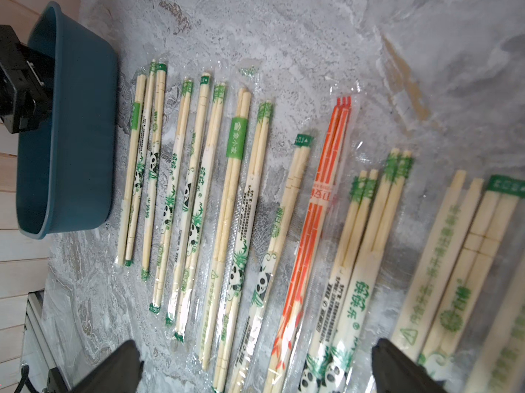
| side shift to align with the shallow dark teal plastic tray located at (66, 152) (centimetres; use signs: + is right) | -20.1 |
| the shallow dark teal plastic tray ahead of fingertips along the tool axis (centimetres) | 19.0 |
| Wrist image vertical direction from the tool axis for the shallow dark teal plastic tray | up |
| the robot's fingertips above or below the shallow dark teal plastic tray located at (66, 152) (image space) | below |
